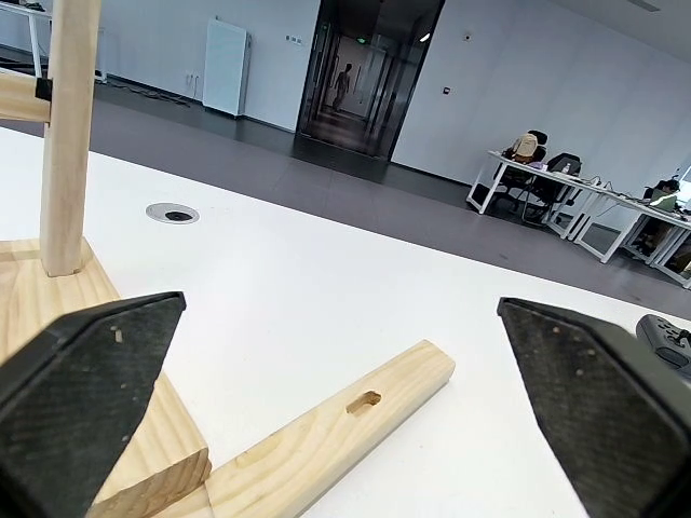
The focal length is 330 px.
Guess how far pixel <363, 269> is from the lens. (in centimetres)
About 41.8 centimetres.
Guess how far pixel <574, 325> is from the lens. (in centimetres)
About 6.7 centimetres.
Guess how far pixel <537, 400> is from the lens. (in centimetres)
About 7.9 centimetres.
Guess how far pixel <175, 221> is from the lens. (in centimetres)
About 38.1 centimetres.
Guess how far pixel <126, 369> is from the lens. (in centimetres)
About 7.2 centimetres.
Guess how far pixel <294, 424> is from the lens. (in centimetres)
About 18.6 centimetres.
